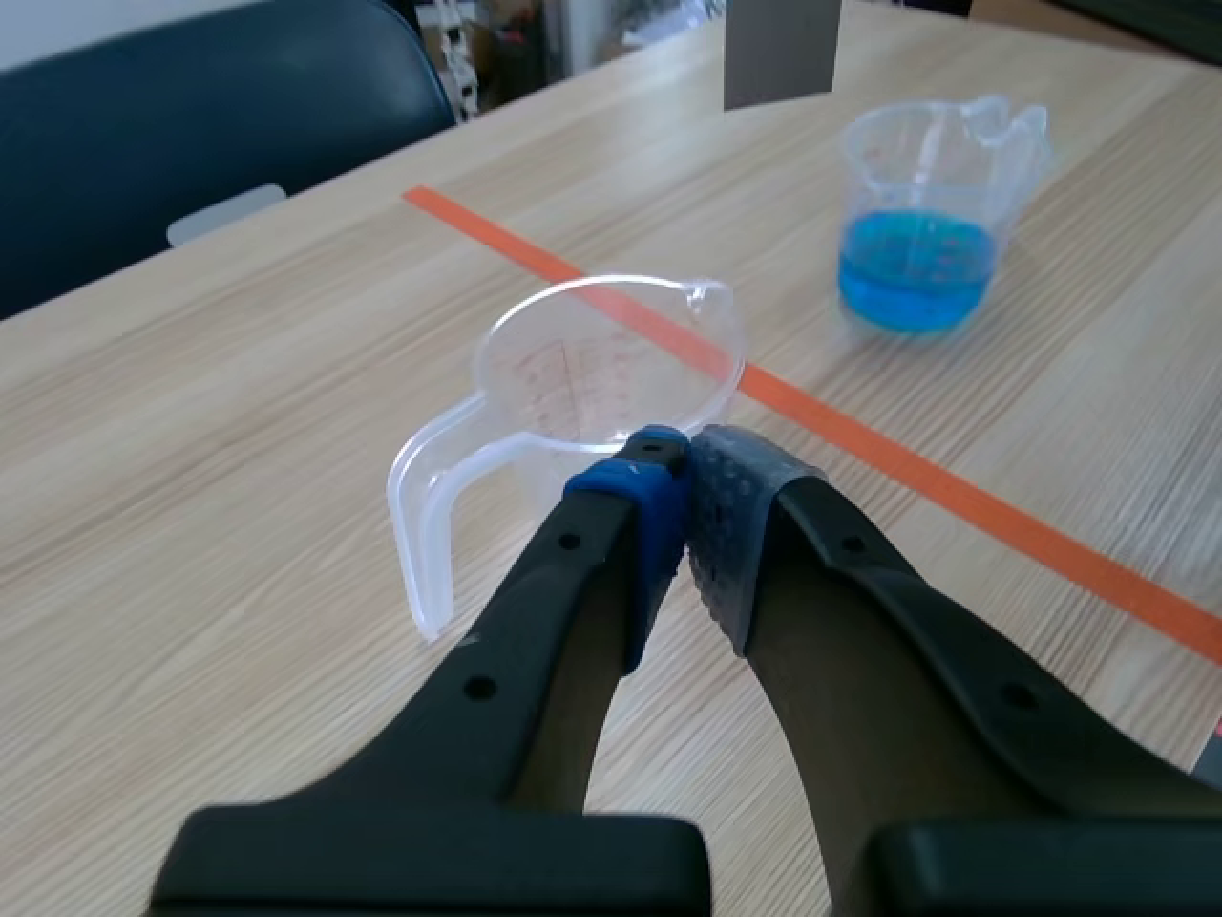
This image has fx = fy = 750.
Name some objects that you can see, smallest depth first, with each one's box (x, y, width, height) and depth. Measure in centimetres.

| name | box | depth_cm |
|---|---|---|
| orange tape strip | [403, 187, 819, 478] | 29.0 |
| clear plastic measuring cup | [388, 275, 357, 365] | 29.2 |
| clear plastic measuring cup | [838, 96, 212, 235] | 33.6 |
| black chair | [0, 0, 454, 319] | 57.3 |

